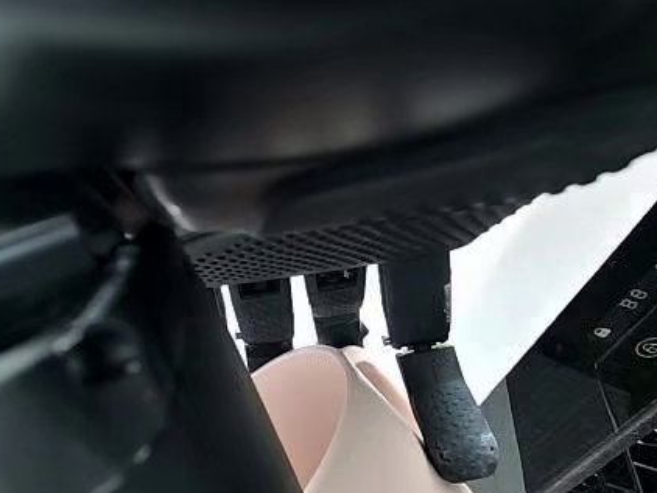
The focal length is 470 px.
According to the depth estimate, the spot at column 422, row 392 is 5in from the camera.
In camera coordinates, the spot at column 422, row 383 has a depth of 5in.
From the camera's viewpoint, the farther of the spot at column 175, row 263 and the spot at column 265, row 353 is the spot at column 265, row 353.
